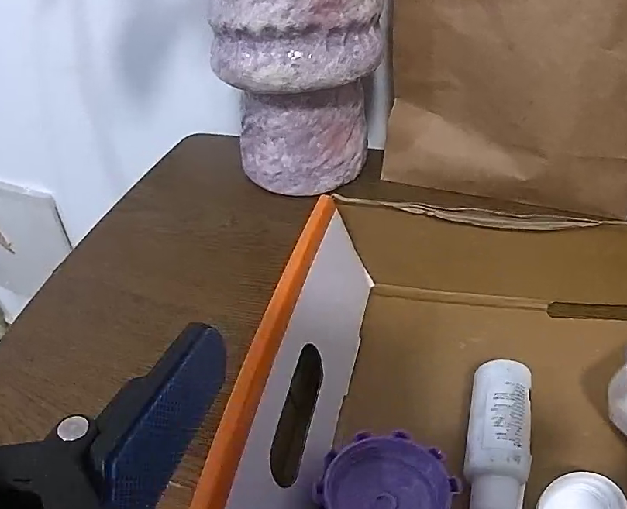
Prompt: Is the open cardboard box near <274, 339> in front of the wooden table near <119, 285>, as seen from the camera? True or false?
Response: True

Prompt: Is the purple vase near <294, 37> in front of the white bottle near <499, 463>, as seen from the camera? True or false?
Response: False

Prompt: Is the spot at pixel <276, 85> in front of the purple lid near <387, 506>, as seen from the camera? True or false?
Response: False

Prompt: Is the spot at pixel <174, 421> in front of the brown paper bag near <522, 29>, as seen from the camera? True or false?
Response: True

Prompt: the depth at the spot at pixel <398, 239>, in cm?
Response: 26.0 centimeters

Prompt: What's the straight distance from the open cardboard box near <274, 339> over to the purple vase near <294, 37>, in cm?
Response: 19.6 centimeters

